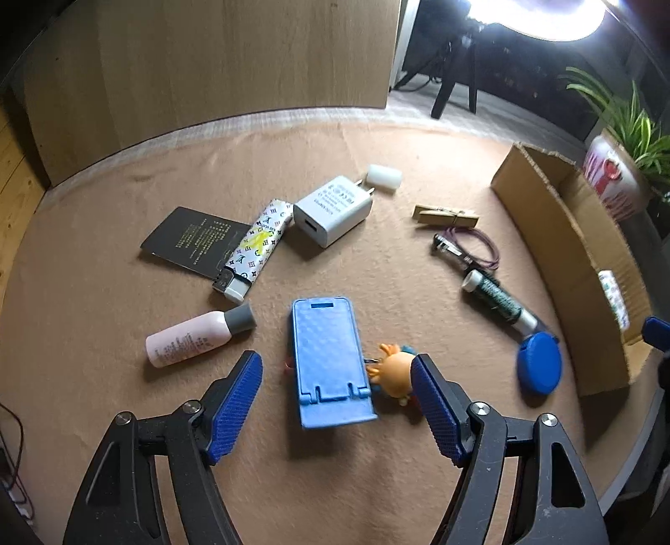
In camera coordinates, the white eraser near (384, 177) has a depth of 20.7 cm.
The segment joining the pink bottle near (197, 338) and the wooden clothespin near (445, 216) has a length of 19.7 cm.
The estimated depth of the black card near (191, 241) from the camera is 16.9 cm.
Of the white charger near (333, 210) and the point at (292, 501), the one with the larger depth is the white charger near (333, 210).
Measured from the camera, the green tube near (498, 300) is 16.0 cm away.
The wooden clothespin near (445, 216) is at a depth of 19.1 cm.
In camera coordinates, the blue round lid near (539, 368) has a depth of 13.9 cm.
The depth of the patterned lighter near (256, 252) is 16.0 cm.
